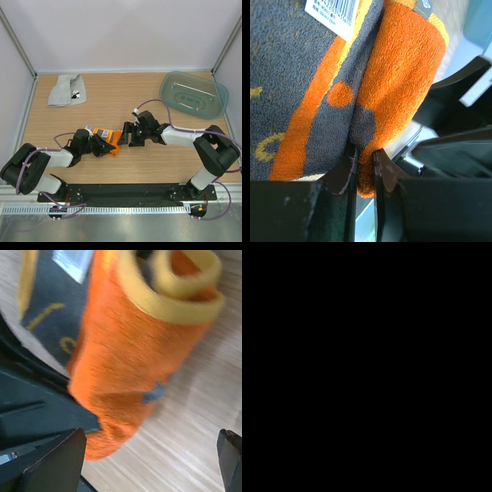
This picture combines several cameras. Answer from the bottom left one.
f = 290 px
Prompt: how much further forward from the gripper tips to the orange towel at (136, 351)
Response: 1.8 centimetres from the fingertips.

